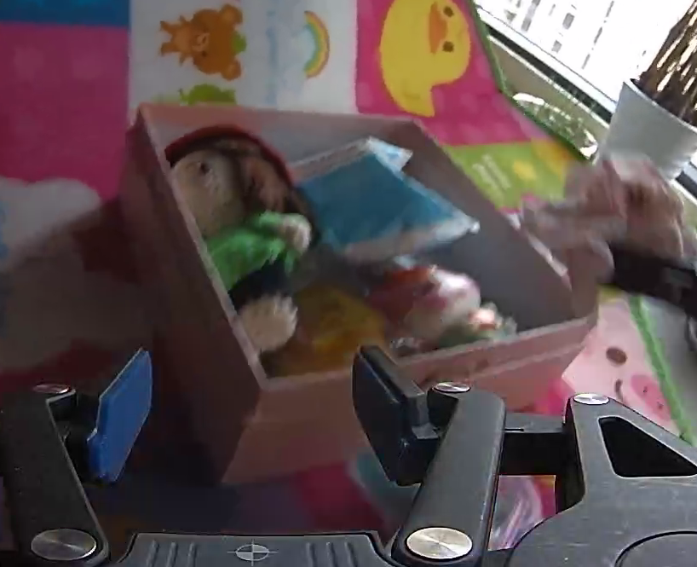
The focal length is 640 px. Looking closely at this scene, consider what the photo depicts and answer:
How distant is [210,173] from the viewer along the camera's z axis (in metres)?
0.29

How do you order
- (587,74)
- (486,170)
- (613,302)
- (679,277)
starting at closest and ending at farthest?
1. (679,277)
2. (613,302)
3. (486,170)
4. (587,74)

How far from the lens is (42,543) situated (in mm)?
60

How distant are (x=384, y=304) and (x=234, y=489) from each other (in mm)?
109

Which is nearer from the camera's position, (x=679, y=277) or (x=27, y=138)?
(x=679, y=277)

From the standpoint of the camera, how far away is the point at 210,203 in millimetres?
285

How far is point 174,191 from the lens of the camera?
0.27 metres

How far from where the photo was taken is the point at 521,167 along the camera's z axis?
0.58 m

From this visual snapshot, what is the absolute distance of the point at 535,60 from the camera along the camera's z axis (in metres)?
2.33

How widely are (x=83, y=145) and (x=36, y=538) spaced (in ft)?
1.23

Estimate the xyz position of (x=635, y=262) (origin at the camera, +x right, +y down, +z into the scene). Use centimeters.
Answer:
(11.2, -0.5, 23.1)

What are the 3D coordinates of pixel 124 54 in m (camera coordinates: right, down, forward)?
(-0.151, -0.156, 0.397)

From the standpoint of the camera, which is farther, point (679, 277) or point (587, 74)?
point (587, 74)

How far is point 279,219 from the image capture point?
0.27m

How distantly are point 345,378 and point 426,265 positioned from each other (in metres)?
0.11

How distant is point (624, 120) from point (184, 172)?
169.6 cm

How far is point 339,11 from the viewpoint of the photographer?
1.636 ft

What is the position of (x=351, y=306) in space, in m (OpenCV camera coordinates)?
(0.001, 0.010, 0.290)

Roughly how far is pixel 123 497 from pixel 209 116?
0.21 metres

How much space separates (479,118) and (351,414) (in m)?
0.43

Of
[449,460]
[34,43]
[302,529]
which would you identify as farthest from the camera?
[34,43]

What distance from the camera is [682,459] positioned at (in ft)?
0.27
